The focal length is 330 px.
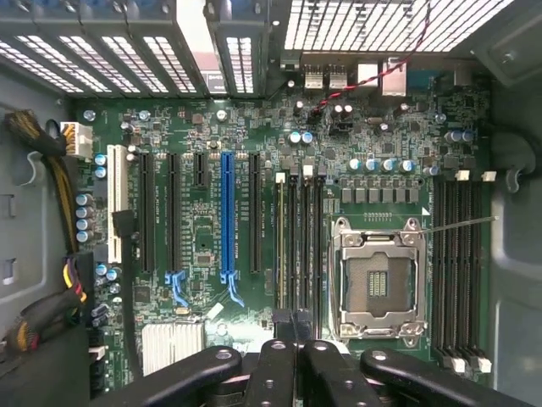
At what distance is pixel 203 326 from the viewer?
258 millimetres

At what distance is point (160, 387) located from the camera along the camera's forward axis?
0.081m

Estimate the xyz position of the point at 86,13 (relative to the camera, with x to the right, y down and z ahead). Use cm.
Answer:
(-8.0, -8.5, 14.4)

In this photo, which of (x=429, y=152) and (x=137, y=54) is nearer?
(x=137, y=54)

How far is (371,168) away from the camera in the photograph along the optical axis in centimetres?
25.2

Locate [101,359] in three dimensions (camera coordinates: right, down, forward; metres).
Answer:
(-0.132, 0.119, 0.258)

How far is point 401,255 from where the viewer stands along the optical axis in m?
0.257

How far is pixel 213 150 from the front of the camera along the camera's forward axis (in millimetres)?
257

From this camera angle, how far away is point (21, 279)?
0.673 ft

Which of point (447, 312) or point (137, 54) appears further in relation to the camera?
point (447, 312)

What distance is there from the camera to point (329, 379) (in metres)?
0.083

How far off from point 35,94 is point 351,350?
292 mm

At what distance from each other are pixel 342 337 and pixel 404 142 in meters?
0.159

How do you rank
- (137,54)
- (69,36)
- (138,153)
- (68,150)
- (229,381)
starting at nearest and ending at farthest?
(229,381) < (69,36) < (137,54) < (68,150) < (138,153)

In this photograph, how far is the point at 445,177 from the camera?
0.244 m

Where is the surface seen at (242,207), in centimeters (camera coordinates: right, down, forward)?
(-2.1, 0.0, 25.8)

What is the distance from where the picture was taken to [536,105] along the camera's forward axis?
8.72 inches

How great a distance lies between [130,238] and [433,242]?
0.762 ft

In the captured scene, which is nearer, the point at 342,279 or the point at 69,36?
the point at 69,36

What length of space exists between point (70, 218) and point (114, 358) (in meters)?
0.114

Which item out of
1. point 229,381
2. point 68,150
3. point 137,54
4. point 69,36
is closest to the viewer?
point 229,381

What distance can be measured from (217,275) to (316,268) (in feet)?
0.252

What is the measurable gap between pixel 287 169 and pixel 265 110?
4.9 cm
